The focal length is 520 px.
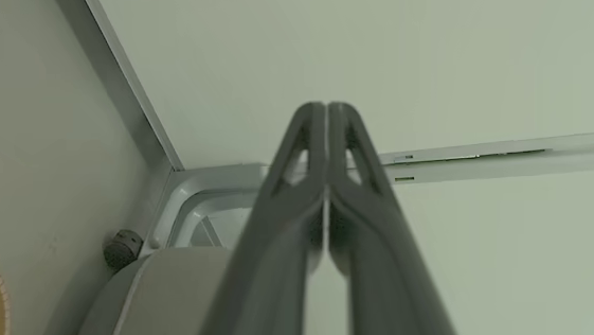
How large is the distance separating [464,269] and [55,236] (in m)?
0.793

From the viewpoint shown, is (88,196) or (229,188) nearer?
(88,196)

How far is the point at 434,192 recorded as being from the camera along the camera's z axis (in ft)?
3.172

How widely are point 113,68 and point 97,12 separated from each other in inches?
6.73

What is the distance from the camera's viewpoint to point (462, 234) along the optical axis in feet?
3.423

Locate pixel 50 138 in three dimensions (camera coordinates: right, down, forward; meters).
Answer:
(-0.350, -0.042, 0.746)

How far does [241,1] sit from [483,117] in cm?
42.6

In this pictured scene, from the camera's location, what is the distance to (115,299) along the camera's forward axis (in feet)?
2.437

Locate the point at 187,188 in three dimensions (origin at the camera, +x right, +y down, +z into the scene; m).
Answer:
(-0.198, 0.036, 0.975)

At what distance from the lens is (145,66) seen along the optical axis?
816 mm

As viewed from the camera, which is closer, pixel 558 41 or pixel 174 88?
pixel 558 41

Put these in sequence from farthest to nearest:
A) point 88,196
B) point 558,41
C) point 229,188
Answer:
point 229,188
point 88,196
point 558,41

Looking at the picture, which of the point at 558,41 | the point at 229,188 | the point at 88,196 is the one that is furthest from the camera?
the point at 229,188

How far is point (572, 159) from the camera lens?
2.871 ft

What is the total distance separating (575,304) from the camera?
117.9 centimetres

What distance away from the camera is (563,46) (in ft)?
2.357

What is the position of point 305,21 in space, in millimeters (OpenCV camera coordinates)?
(14, -210, 731)

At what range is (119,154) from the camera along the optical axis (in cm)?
91.6

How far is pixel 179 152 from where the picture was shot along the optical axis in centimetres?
95.3

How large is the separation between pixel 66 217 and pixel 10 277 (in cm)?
12.8

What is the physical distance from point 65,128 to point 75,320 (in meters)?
0.279

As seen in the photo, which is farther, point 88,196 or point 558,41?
point 88,196

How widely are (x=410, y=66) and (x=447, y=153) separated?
0.653ft
